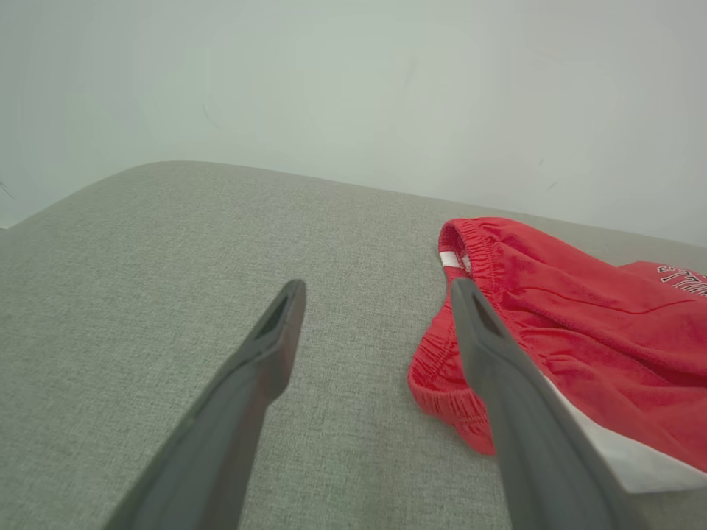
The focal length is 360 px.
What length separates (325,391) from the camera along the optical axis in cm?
19.5

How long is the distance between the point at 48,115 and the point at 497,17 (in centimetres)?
74.4

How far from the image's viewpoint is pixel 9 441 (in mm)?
162

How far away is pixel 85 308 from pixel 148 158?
50.5 cm

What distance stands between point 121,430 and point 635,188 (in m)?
0.752

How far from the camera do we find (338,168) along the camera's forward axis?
0.621 meters

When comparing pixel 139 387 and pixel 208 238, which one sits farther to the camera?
pixel 208 238

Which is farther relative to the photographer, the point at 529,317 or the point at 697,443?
the point at 529,317

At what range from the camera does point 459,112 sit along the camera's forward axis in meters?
0.557

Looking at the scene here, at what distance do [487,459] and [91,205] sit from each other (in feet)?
1.319

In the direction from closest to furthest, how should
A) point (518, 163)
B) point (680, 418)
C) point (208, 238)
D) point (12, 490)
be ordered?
point (12, 490)
point (680, 418)
point (208, 238)
point (518, 163)

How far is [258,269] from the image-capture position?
0.272 m

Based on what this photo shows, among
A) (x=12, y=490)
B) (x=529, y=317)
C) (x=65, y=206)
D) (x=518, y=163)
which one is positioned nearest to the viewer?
(x=12, y=490)

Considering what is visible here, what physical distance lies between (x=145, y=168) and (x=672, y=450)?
0.549 metres

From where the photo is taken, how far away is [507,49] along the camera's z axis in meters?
0.508

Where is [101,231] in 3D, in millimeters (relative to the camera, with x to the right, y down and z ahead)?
(-212, -28, 306)

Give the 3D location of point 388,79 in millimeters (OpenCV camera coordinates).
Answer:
(54, -283, 546)

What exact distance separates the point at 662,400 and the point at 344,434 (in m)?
0.186

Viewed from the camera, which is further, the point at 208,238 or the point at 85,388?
the point at 208,238

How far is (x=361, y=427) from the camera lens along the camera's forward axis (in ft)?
0.593

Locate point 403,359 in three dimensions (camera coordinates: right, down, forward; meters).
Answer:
(0.031, 0.058, 0.215)

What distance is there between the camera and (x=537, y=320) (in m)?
0.231

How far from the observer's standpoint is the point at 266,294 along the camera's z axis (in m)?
0.250
